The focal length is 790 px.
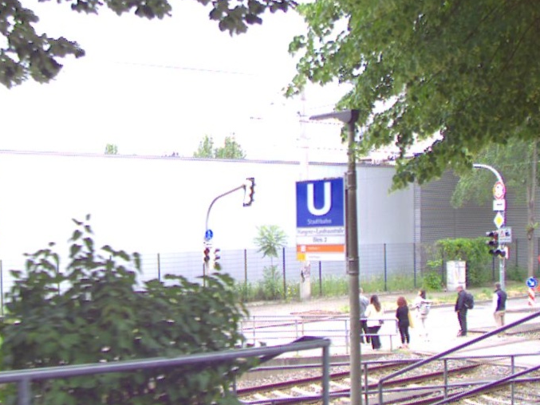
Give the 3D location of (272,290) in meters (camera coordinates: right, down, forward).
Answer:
(0.04, 4.10, 38.55)

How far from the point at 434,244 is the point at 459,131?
3843 cm

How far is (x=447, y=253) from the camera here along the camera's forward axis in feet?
156

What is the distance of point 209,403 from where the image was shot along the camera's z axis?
16949 mm

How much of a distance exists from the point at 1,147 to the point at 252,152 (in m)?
16.0

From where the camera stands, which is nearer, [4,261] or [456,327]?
[456,327]

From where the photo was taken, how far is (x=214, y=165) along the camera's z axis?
40.7 metres

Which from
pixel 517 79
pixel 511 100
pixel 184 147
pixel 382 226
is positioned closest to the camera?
pixel 517 79

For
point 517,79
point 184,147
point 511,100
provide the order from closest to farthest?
point 517,79, point 511,100, point 184,147

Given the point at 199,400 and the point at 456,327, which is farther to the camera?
the point at 456,327

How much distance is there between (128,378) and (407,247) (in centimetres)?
3530

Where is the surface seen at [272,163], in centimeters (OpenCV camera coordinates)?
(0, -201, 4342)

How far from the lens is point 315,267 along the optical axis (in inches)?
1787

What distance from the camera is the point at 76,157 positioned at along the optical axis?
35246 mm

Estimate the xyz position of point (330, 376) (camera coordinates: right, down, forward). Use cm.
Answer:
(144, 412, 1984)

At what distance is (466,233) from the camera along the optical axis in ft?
159

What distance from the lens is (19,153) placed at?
109 feet

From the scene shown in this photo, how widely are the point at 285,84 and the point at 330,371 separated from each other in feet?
42.0

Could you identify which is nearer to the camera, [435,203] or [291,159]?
[291,159]

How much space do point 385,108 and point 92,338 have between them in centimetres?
555

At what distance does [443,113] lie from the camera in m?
10.0

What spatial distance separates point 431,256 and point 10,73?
41765mm

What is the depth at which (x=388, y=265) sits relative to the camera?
1747 inches
